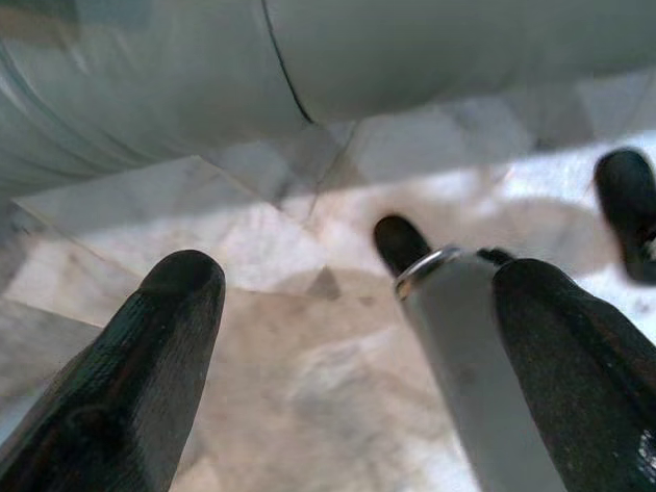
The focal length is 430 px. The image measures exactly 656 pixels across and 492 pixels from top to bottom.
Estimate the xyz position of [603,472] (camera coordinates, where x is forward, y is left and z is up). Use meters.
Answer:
(0.065, -0.042, -0.035)

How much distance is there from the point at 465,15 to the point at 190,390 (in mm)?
210

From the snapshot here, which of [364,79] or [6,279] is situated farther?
[6,279]

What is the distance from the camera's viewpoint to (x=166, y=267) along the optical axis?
0.09m

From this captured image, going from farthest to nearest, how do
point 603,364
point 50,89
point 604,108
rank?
point 604,108, point 50,89, point 603,364

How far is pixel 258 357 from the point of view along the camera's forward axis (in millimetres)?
694

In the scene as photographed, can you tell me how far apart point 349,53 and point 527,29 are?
3.56 inches

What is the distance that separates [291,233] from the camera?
2.157 ft

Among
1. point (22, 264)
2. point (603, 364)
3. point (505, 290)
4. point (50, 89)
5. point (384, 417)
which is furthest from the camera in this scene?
point (22, 264)

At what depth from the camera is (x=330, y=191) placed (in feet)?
2.10

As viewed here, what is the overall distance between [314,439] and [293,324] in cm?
20.0

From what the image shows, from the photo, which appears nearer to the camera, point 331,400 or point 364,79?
point 364,79

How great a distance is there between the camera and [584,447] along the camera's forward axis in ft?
0.23

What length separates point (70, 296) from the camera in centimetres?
76.0

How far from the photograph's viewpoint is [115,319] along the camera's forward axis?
0.07 m

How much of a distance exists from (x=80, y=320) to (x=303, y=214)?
18.20 inches

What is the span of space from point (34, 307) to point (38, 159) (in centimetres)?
62.3

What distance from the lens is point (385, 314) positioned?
645 mm

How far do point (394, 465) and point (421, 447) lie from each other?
55mm

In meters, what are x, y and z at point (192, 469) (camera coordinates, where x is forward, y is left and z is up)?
(0.753, 0.242, -0.400)

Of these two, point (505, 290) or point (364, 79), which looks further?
point (364, 79)

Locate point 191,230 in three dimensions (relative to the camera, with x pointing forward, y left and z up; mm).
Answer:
(687, 222, 25)

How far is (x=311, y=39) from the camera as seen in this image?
21.7 centimetres
